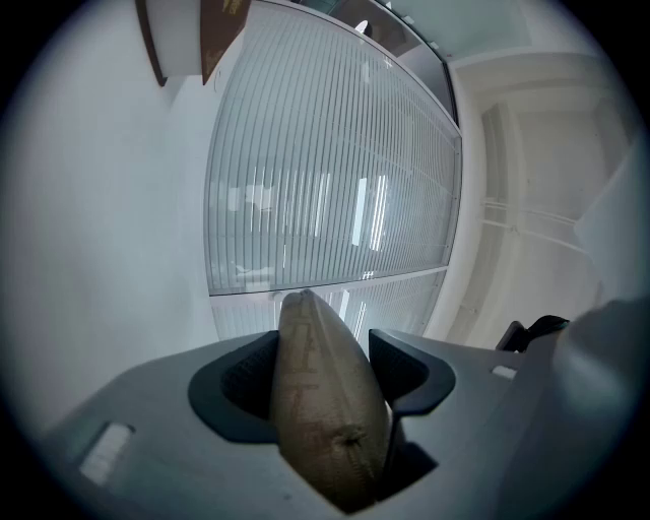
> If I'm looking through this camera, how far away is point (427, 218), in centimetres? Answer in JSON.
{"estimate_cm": 82.1}
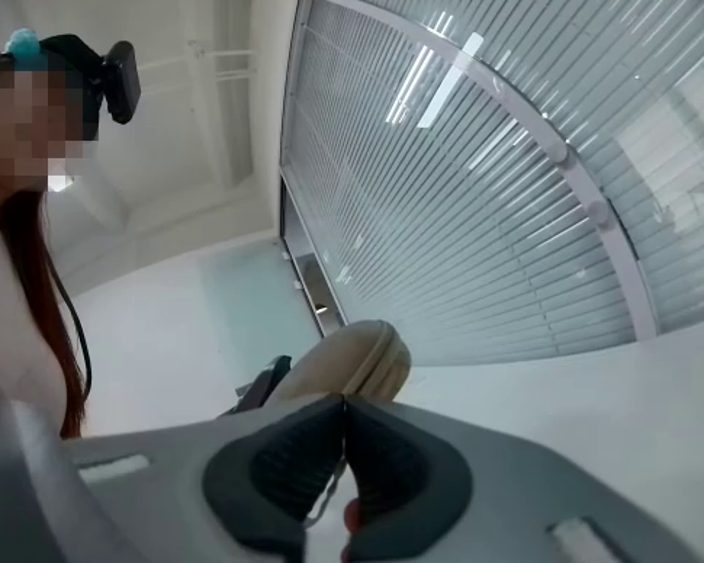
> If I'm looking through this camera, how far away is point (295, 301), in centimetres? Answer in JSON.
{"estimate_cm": 226.2}
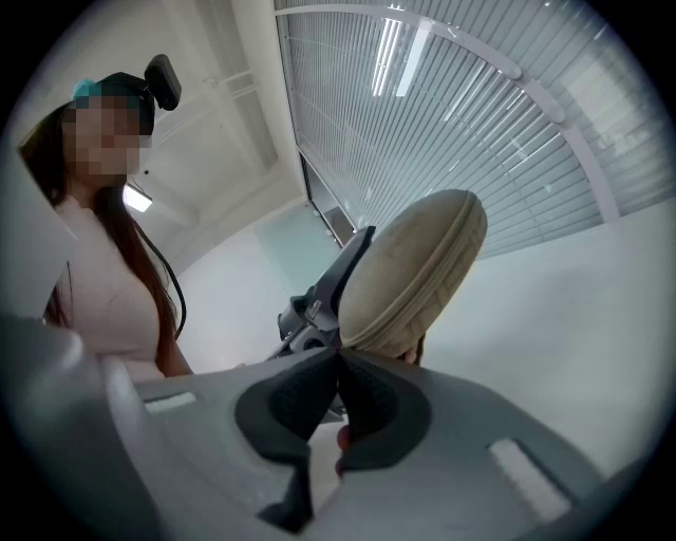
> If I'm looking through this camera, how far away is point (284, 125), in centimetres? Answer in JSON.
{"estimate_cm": 122.7}
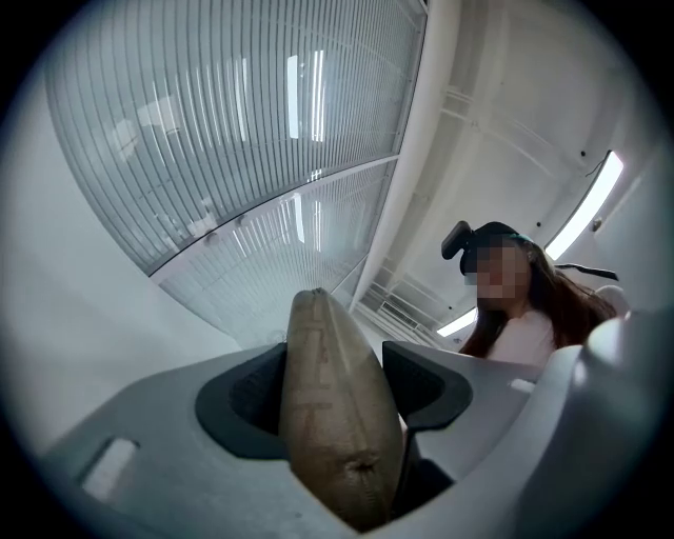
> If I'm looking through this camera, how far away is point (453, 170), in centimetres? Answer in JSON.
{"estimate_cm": 162.1}
